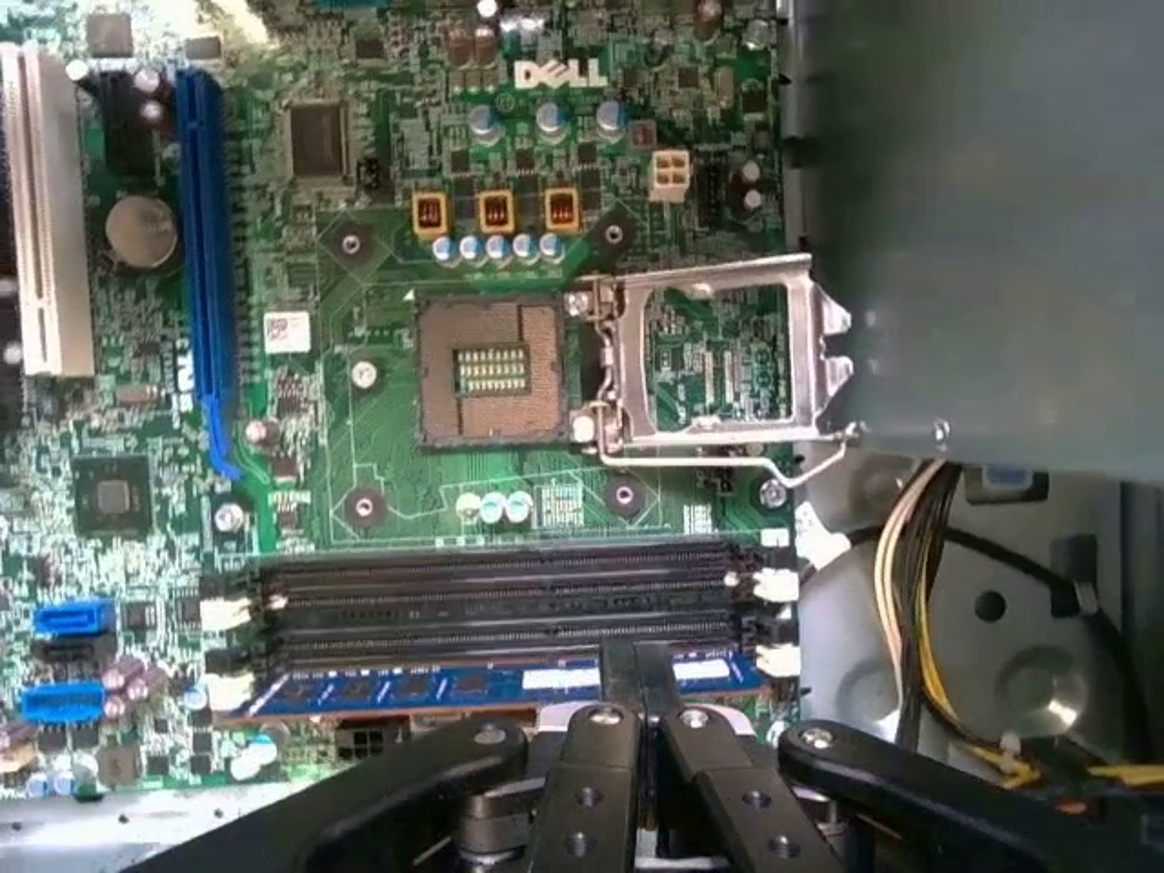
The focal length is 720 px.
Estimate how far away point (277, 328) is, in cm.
20.5
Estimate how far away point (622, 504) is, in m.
0.209
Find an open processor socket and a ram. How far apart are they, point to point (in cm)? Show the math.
Open processor socket: pixel (488, 370), depth ≈ 20.7 cm
Ram: pixel (455, 686), depth ≈ 18.9 cm
Gap in the image plane ≈ 8.5 cm
Depth gap = 20.7 - 18.9 = 1.8 cm
Total distance = √(gap in the image plane² + depth gap²) = √(8.5² + 1.8²) = 8.7 cm
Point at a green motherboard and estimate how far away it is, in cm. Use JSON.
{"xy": [362, 455], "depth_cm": 20.7}
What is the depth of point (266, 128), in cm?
20.4
